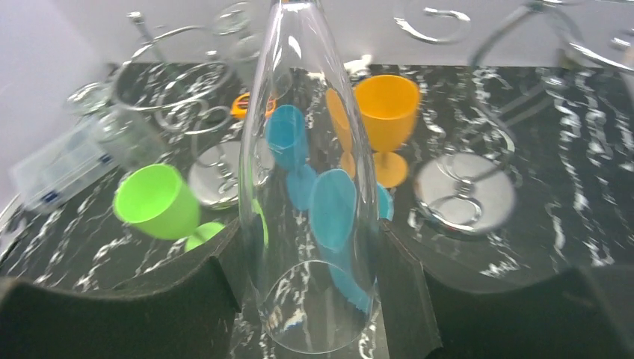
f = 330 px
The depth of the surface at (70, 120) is 82.7 centimetres.
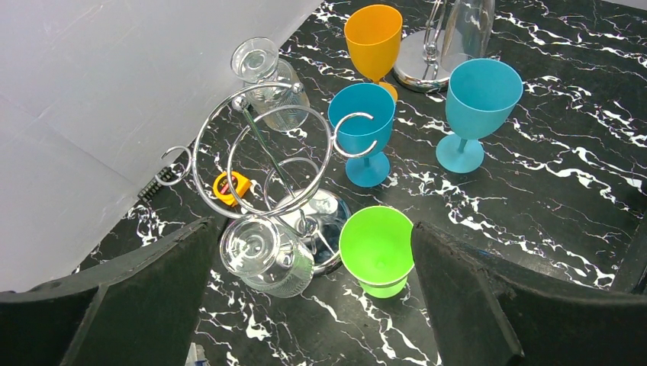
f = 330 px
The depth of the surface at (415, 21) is 69.0 centimetres.
